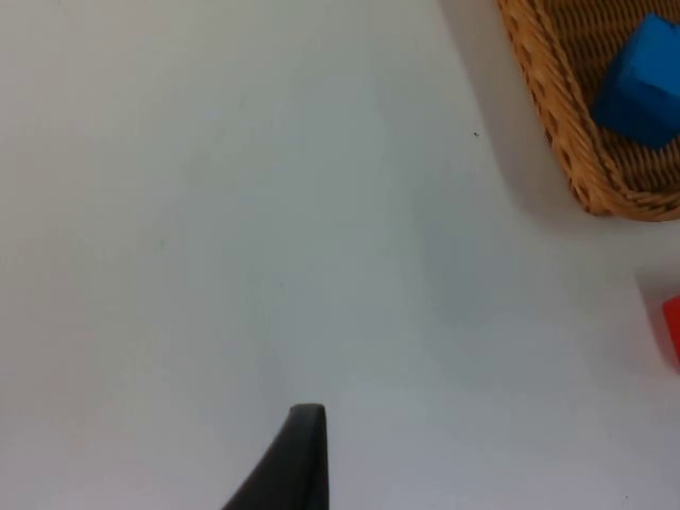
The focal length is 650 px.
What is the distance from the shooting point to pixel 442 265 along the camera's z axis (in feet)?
1.314

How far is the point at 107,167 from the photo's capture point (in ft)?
1.307

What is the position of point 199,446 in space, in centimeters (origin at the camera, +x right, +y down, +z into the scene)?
(-7.8, 9.7, 35.3)

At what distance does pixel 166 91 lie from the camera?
419 mm

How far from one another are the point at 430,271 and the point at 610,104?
0.151 m

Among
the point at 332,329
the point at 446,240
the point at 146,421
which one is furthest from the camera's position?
the point at 446,240

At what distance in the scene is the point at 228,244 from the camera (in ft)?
1.282

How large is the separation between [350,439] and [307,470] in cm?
26.7

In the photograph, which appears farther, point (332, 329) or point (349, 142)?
point (349, 142)

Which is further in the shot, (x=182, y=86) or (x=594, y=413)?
(x=182, y=86)

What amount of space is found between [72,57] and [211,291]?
0.181 m

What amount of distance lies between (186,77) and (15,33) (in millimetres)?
112

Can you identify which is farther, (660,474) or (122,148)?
(122,148)

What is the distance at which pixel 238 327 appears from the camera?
37.5 centimetres

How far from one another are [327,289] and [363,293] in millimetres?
22

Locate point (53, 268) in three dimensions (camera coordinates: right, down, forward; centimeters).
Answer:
(-16.6, 0.1, 37.5)

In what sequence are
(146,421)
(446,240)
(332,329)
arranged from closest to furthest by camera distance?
(146,421) → (332,329) → (446,240)

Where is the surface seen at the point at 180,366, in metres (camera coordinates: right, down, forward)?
(-0.092, 0.056, 0.365)

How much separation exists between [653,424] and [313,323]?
0.206 m

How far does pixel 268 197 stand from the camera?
1.322ft

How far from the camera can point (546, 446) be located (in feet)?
1.220

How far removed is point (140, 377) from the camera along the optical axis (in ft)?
1.185

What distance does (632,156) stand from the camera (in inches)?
16.58
